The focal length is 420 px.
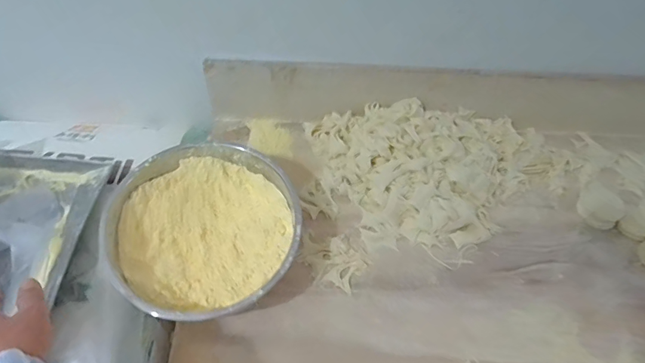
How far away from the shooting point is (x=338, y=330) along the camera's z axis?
1.849ft

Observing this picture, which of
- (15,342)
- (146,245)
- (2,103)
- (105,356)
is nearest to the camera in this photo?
(15,342)

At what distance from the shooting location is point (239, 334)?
0.547 meters

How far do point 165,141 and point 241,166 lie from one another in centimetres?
25.5

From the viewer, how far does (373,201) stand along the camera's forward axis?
660 mm

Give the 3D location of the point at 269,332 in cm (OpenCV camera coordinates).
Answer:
(-7.0, 19.8, 55.0)

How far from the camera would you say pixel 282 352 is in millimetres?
543

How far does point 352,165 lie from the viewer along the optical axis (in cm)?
67.5

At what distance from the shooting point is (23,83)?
2.509 ft

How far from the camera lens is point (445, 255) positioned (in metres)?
0.631

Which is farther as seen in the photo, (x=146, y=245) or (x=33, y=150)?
(x=33, y=150)

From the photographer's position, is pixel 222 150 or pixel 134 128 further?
pixel 134 128

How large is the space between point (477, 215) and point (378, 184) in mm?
157

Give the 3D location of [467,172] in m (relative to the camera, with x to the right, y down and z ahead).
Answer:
(0.227, -0.015, 0.672)

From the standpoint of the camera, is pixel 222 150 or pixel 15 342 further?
pixel 222 150

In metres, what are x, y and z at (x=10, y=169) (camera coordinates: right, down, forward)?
(-0.487, -0.018, 0.626)

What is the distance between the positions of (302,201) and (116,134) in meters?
0.413

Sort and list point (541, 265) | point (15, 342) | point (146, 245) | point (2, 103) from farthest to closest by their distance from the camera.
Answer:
1. point (2, 103)
2. point (541, 265)
3. point (146, 245)
4. point (15, 342)

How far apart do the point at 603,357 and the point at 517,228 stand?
0.194m

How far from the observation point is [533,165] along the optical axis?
2.295 feet

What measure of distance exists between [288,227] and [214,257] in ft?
0.365

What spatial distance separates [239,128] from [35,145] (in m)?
0.339

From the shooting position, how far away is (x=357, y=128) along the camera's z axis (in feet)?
2.314
